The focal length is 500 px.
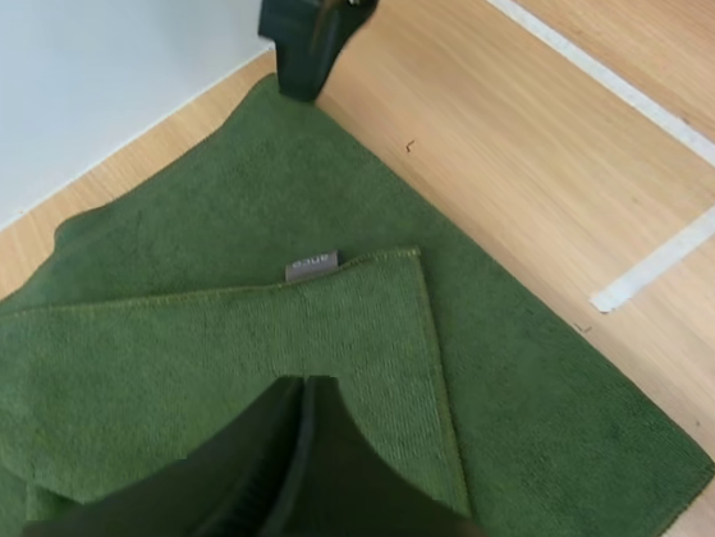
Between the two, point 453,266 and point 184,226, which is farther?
point 184,226

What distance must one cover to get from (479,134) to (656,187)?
4.28 inches

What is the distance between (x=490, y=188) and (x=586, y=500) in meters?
0.177

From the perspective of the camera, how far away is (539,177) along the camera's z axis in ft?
0.990

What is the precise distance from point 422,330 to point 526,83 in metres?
0.182

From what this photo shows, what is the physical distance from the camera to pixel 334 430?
3.62 inches

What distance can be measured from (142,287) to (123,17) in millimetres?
169

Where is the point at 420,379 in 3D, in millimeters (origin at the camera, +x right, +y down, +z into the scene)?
(34, 60, 268)

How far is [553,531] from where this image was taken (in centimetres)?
23.0

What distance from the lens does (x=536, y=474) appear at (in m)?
0.241

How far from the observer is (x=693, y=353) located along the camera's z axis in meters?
0.249

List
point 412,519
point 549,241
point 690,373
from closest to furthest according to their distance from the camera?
1. point 412,519
2. point 690,373
3. point 549,241

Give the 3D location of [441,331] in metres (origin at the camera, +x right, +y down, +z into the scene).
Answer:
(0.047, 0.035, 0.278)

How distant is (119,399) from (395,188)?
0.211m

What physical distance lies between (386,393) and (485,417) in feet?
0.173

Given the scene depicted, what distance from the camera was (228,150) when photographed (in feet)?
1.153

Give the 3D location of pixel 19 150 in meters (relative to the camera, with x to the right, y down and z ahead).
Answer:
(-0.227, -0.080, 0.332)

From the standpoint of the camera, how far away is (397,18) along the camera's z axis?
1.222 feet

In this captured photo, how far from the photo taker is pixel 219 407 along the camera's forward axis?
282mm

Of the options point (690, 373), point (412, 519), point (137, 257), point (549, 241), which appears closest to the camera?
point (412, 519)

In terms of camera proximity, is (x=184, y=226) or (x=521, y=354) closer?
(x=521, y=354)

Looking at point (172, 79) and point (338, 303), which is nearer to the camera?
point (338, 303)

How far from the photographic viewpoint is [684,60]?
0.313m
